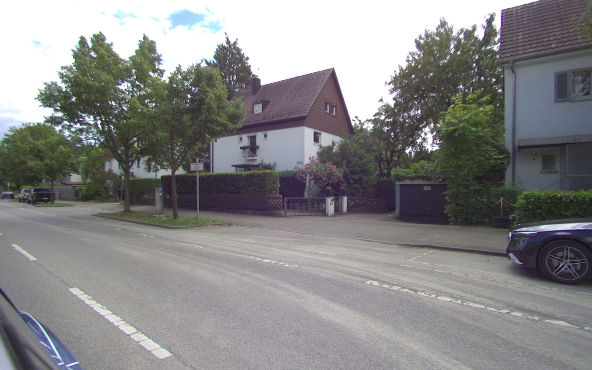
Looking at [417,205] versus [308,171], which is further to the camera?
[308,171]

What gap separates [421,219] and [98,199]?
34.0m

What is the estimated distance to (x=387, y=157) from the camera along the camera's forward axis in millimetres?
29153

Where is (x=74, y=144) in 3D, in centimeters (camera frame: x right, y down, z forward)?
(-1345, -238, 1911)

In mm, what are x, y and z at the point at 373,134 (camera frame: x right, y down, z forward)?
(7330, -4267, 27515)

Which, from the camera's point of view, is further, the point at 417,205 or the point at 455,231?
the point at 417,205

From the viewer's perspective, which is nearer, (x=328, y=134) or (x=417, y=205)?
(x=417, y=205)

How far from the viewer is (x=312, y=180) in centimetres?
2045

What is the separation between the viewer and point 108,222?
47.7 feet

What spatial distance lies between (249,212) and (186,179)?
6.67 metres

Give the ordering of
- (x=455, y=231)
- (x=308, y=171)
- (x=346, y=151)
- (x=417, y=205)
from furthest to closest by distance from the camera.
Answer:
(x=346, y=151)
(x=308, y=171)
(x=417, y=205)
(x=455, y=231)

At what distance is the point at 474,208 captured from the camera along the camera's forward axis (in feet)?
39.2

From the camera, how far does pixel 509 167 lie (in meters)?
13.2

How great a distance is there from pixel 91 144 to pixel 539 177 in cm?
2339

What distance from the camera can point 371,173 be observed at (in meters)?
22.2

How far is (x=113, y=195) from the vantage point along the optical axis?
119ft

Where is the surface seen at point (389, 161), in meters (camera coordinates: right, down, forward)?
(9.61, -2.15, 30.02)

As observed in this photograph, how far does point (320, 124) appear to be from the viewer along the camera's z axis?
23.9 meters

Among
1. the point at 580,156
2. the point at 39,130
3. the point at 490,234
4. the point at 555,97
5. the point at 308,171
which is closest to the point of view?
the point at 490,234

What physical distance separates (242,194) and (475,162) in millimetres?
11212

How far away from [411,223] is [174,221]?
10.5m

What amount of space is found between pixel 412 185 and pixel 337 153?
601cm

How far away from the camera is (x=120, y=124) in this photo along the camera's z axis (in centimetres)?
1676
